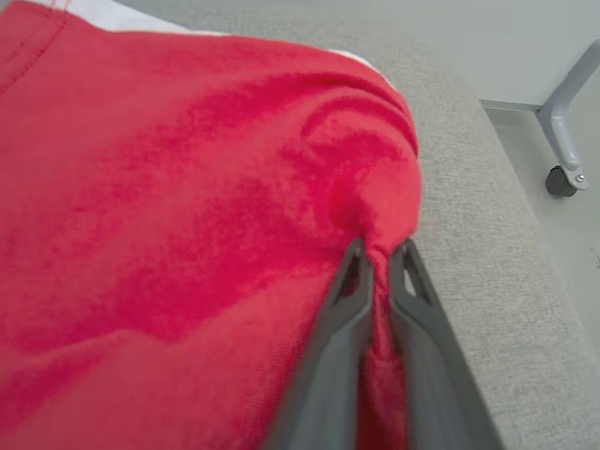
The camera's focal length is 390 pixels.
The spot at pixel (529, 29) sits fifty-seven centimetres from the camera.
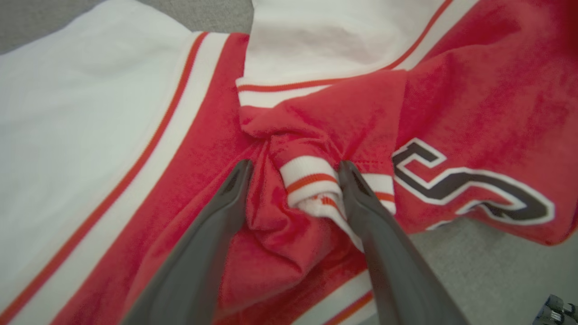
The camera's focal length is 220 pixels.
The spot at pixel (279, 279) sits nine centimetres from the camera.
